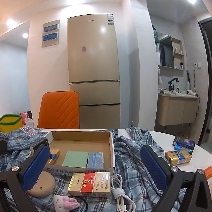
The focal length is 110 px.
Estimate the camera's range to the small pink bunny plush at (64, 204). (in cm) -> 12.4 cm
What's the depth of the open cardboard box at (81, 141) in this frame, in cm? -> 39.2 cm
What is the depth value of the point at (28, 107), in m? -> 2.846 m
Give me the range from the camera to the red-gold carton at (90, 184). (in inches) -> 7.0 in
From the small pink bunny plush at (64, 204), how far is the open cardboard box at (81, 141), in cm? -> 27.2 cm
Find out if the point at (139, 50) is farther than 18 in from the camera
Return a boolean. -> true
